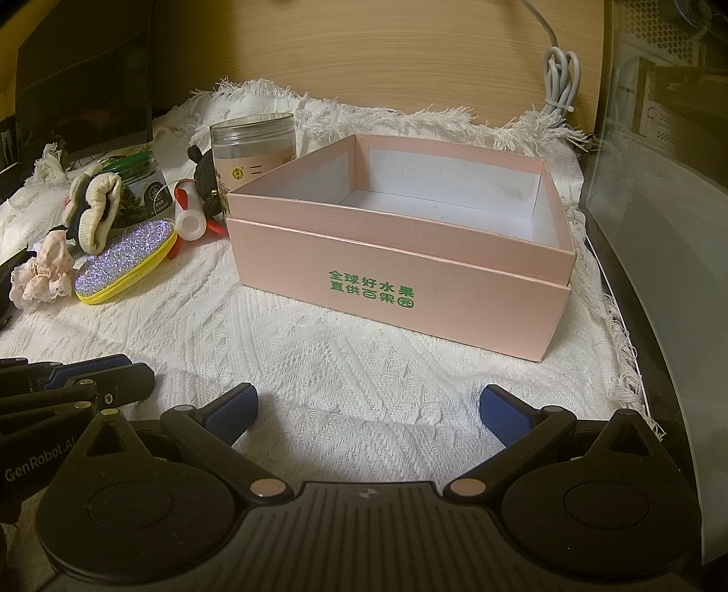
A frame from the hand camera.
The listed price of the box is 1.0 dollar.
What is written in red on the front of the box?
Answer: The writing on the front of the box is green, not red.
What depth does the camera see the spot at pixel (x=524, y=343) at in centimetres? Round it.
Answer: The spot at pixel (x=524, y=343) sits about 17 cm away.
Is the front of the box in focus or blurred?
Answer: Reasonably in focus.
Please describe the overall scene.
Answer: A gripper is positioned over a surface covered with a white, fringed textile. An open, pale pink box stands ahead of it, with a clear container, a glittery oval item and several other small objects gathered to the left. A wooden panel and a bundled grey cable are visible in the background.
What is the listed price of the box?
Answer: The listed price of the box is 1.0 dollar.
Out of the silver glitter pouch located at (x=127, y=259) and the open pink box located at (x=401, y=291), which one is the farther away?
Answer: Probably the silver glitter pouch.
